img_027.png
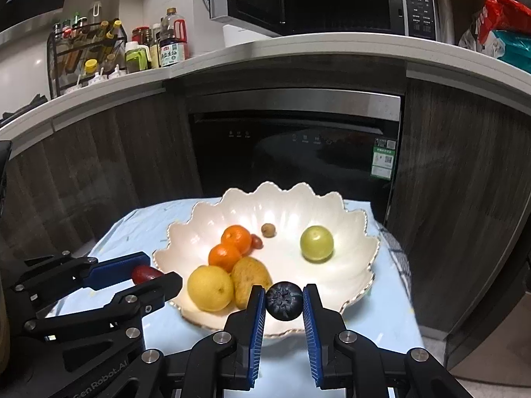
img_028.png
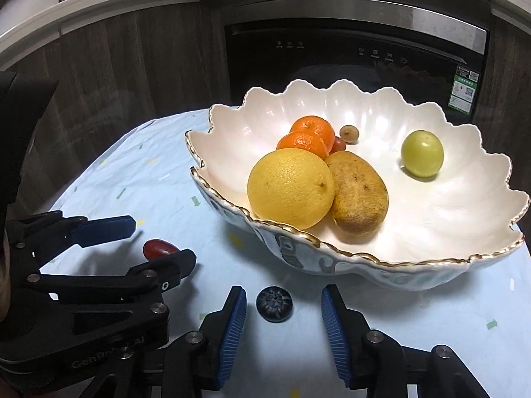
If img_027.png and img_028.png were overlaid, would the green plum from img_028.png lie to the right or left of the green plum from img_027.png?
right

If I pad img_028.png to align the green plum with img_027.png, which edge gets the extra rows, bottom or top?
top

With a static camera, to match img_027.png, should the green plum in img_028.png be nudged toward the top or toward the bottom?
toward the bottom

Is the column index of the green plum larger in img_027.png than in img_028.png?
no

